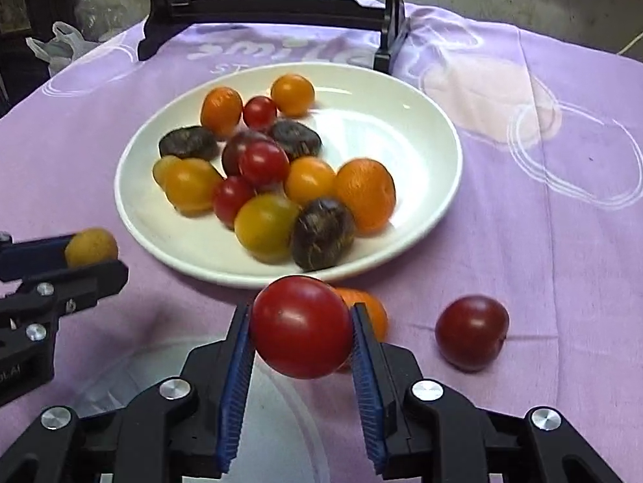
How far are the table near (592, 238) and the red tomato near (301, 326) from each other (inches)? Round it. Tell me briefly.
Estimated: 10 inches.
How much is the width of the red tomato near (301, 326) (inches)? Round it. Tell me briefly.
About 1 inch across.
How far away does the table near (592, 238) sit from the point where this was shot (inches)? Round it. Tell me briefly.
The camera is 9 inches from the table near (592, 238).
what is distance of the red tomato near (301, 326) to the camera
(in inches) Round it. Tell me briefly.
Approximately 4 inches.
